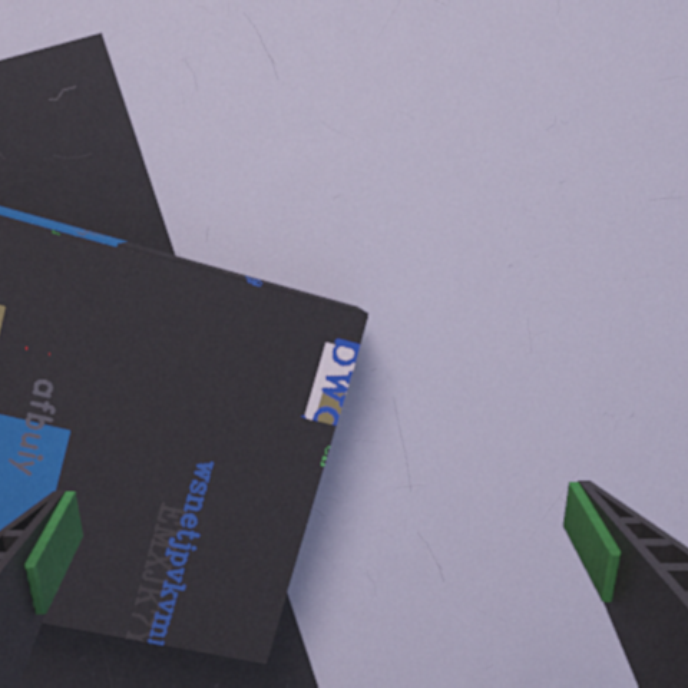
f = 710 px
Query: How far sideways must you move the gripper to be aligned with the book? Use inches.
Result: Just about 3.5 inches to the left.
Query: How much does the wrist need to advance for the fingertips to be even with the spot at (6, 101)? Use inches.
Result: Around 3.9 inches forward.
Query: Approach-axis distance from fingertips to the book, please. Use inches.
Result: 2.3 inches forward.
Query: How far in front of the tool tip does the spot at (475, 552) sit along the tool axis, ignoring sideways offset? Use inches.
Result: 3.2 inches in the pointing direction.
Query: Shift the hand to face the spot at (6, 101): how much over and up or down? Use inches.
Result: Go 3.7 inches to the left and 3.0 inches up.
